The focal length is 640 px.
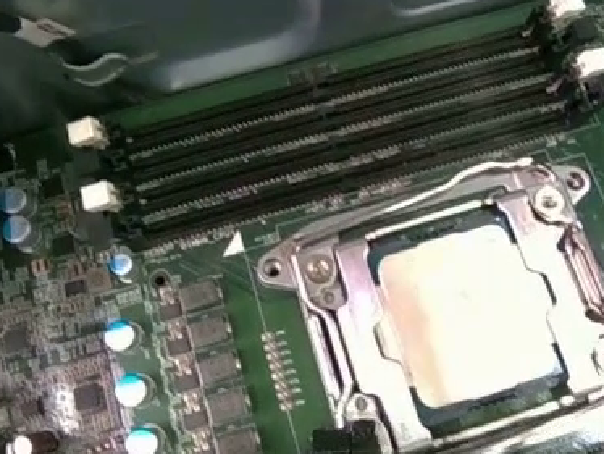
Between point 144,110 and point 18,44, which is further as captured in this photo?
point 144,110

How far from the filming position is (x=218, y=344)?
177 mm

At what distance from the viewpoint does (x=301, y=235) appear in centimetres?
18.6

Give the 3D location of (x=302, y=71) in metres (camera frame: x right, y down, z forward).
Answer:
(0.000, -0.049, 0.201)

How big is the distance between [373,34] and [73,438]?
0.488 feet

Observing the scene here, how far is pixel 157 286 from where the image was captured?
7.30 inches

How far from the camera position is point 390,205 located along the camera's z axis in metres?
0.19

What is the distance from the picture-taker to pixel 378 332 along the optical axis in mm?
175

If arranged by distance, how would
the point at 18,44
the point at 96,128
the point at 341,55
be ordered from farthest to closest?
the point at 341,55
the point at 96,128
the point at 18,44

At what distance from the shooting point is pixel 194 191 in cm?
19.0

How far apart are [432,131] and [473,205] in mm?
27

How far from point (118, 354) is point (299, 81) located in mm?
98

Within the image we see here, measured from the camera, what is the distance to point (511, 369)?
0.560 feet

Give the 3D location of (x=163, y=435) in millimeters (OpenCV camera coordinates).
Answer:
(-37, 56, 175)

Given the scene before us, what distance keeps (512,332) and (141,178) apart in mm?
114

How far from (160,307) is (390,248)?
6.7cm

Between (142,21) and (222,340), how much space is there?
8.9 cm

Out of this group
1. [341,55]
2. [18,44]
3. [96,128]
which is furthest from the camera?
[341,55]

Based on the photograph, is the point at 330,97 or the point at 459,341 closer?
the point at 459,341

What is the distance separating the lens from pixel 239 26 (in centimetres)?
18.5

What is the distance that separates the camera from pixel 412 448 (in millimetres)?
168

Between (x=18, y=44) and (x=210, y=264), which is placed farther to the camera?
(x=210, y=264)

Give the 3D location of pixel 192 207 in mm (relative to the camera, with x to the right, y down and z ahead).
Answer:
(-32, -6, 190)
